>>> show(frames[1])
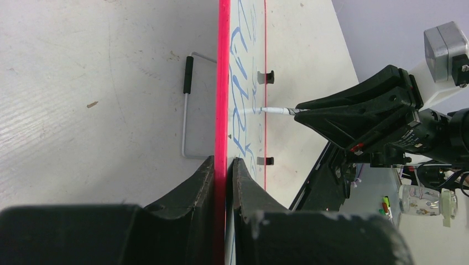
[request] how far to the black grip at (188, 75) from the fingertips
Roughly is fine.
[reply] ~222 millimeters
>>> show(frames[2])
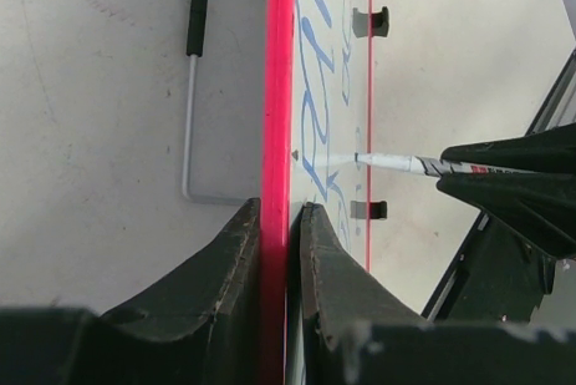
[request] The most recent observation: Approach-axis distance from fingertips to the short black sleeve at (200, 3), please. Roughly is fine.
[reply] ~206 millimeters
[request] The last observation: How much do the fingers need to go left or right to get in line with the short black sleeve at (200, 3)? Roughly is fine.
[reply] Left 62 millimeters
